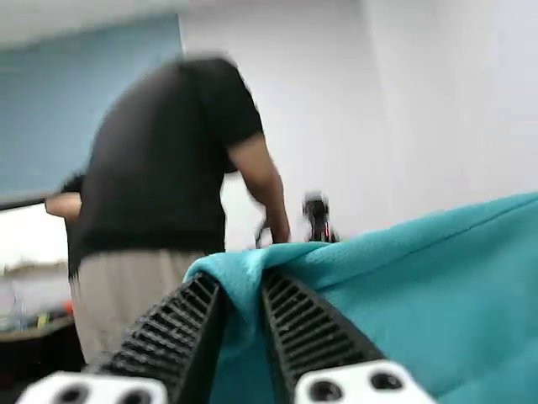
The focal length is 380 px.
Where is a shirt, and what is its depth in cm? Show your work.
Location: (160, 162)
Edges: (141, 248), (203, 59)
Size in pixels = sqrt((203 - 141)^2 + (248 - 59)^2) = 199 px
True size: about 38.8 cm
Distance from the camera = focal length * true size / size in pixels = 380 * 38.8 / 199 = 74.1 cm
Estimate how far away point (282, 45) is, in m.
1.701
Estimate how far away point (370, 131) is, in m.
1.525
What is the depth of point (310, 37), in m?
1.653
